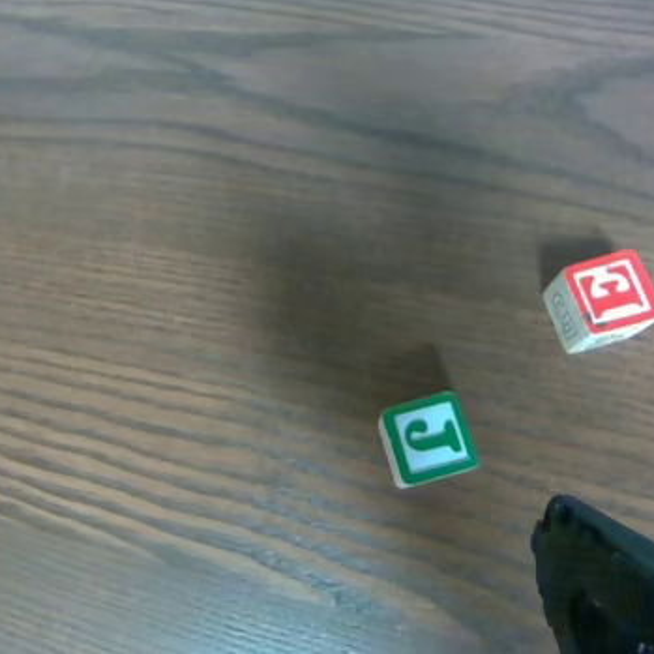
Distance the end effector must still advance to come level with the red-lettered block at column 602, row 298?
14.8 centimeters
What's the remaining forward stroke to the green block at column 424, row 426?
12.1 centimeters
Camera view: the red-lettered block at column 602, row 298 left or right of the gripper?
right
Need the left-right offset of the green block at column 424, row 426 wrt the fingertips.
right by 6.6 centimeters
